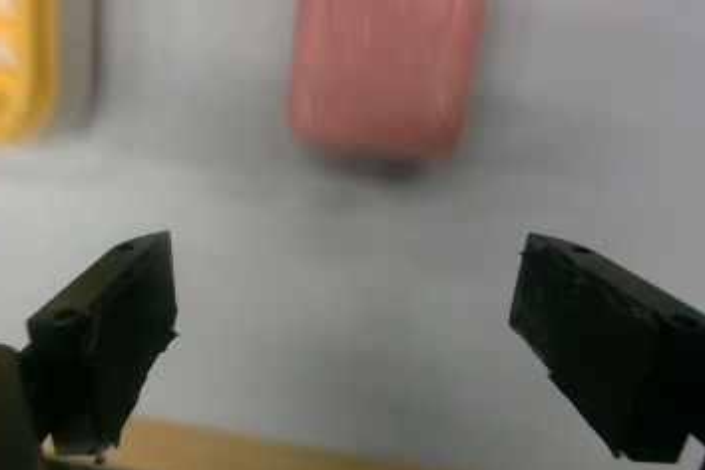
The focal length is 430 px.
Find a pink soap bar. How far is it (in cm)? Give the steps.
Pixel: (383, 62)
Endpoints: (294, 63), (470, 82)
Apparent size = √((470 − 294)² + (82 − 63)²) = 177 px
True size ≈ 4.9 cm
Distance = focal length × true size / apparent size = 430 × 4.9 / 177 = 11.9 cm
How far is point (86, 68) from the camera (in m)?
0.143
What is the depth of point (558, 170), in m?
0.145
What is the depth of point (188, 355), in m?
0.175
